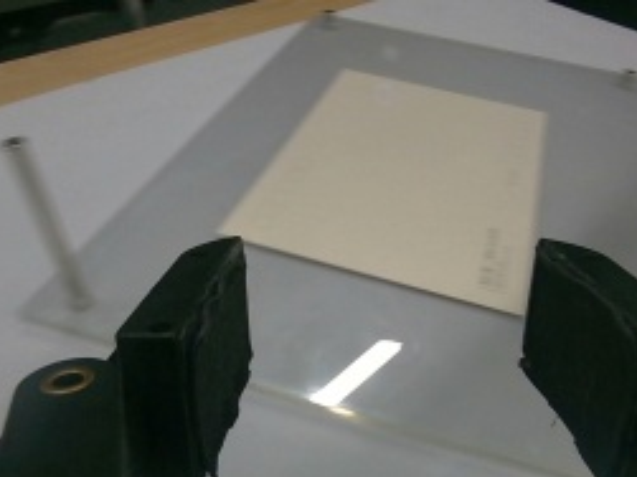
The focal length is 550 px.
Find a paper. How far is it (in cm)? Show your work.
Position in the image: (394, 194)
Edge pixels: (280, 150), (533, 214)
Span in pixels = sqrt((533 - 280)^2 + (214 - 150)^2) = 261 px
Real span ≈ 13.3 cm
Depth = focal length * real span / span in pixels = 550 * 13.3 / 261 = 28.0 cm
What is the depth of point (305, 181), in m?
0.273
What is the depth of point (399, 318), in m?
0.214
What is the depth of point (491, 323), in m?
0.216
